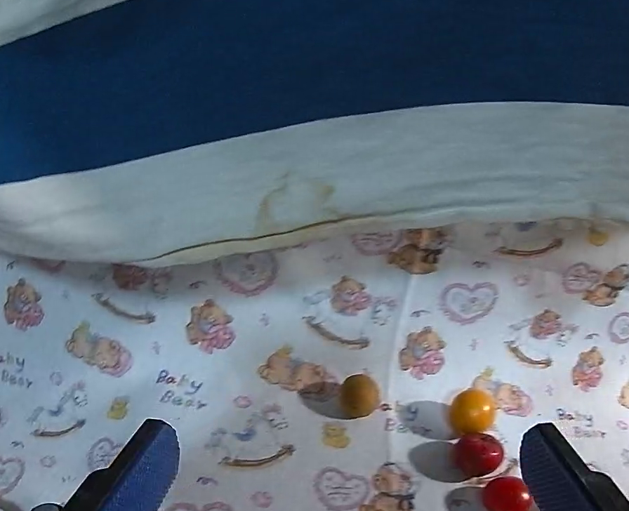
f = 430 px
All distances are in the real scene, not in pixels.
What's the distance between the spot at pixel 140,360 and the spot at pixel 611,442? 0.321 m
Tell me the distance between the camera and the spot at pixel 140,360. 0.255 m
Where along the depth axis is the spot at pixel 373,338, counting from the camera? 0.258 m
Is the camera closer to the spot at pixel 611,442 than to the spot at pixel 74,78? no
